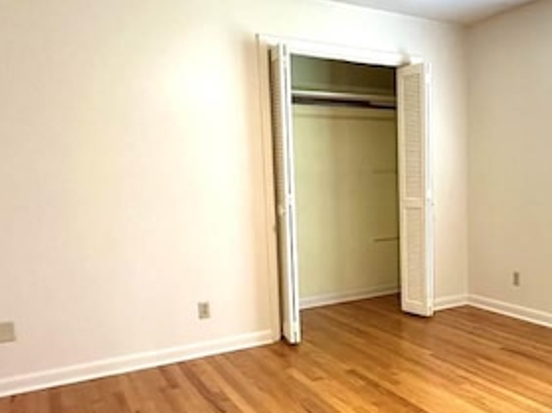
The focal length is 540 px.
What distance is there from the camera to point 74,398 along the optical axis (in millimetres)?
3261

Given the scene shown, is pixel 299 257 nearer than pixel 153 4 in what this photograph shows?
No

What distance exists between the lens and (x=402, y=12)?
4.33 meters

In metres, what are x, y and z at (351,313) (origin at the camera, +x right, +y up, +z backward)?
(0.69, -0.96, -4.71)

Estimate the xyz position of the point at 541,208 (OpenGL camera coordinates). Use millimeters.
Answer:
(2065, -8, -3846)

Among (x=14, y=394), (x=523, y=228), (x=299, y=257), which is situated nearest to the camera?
(x=14, y=394)

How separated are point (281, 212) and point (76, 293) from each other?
4.37ft

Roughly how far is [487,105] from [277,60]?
1844mm

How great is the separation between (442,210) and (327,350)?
5.71 ft

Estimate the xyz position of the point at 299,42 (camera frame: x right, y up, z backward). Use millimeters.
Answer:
(217, 1147, -3995)

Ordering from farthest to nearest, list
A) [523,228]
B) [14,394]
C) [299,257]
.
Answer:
[299,257], [523,228], [14,394]

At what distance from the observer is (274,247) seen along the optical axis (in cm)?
400

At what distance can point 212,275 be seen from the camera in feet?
12.7

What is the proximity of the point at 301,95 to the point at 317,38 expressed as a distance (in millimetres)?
955

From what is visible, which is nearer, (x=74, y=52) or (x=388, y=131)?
(x=74, y=52)

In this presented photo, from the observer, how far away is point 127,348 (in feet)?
12.0

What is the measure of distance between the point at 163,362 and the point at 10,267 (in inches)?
40.0

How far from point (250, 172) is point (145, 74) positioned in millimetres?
871

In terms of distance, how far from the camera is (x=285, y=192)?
381 centimetres

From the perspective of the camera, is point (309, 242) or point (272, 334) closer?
point (272, 334)

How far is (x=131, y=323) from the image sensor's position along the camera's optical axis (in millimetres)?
3674

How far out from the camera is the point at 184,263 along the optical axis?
381 cm

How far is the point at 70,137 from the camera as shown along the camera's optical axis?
11.6 ft
